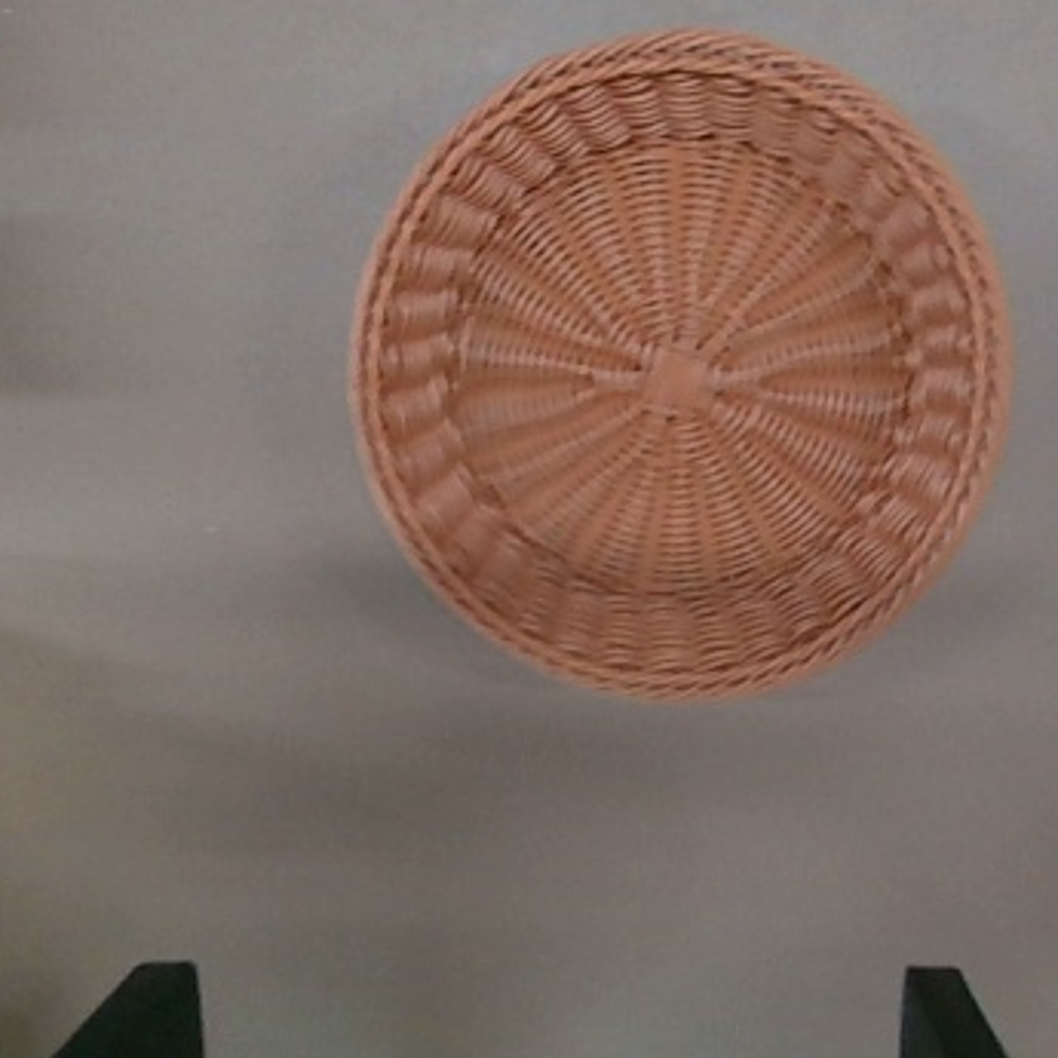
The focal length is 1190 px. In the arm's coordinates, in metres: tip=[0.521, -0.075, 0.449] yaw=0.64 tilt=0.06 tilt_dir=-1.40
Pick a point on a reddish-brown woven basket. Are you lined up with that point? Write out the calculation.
Reddish-brown woven basket: at (685, 326)
Going straight down, the gripper lands at: (642, 519)
Offset right in the image ~ 0.021 m
Offset up in the image ~ 0.092 m
Image right, in the arm's axes = (cos(yaw), sin(yaw)) = (cos(0.64), sin(0.64)) = (0.802, 0.597)
Image up, in the arm's axes = (-sin(yaw), cos(yaw)) = (-0.597, 0.802)
Move = offset right * image right + offset up * image up = 0.021 * (0.802, 0.597) + 0.092 * (-0.597, 0.802) = (-0.038, 0.086) m
Target = tip + move = (0.521, -0.075) + (-0.038, 0.086) = (0.483, 0.011) m
Length of the move = sqrt((-0.038)**2 + 0.086**2) = 0.094 m
Lined up (within 0.02 m)? 0.094 >= 0.02, so no
